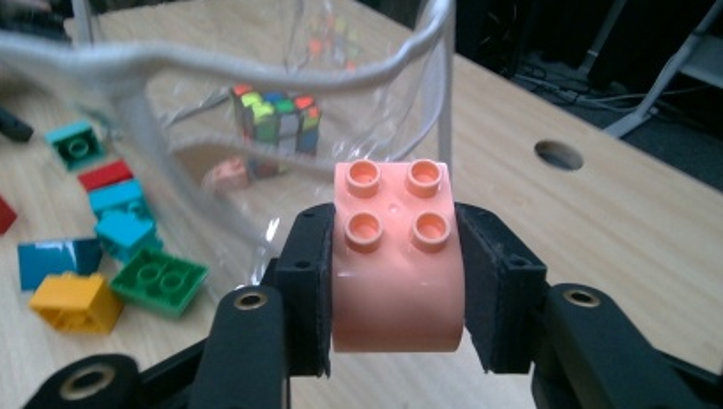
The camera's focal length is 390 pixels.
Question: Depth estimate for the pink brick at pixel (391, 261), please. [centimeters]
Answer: 9.3 centimeters

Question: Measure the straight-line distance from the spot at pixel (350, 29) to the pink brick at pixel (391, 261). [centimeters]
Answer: 53.2 centimeters

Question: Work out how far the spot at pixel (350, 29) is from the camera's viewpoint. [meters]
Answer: 0.553 meters

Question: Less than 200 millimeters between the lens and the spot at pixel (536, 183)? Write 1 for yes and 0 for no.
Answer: 0

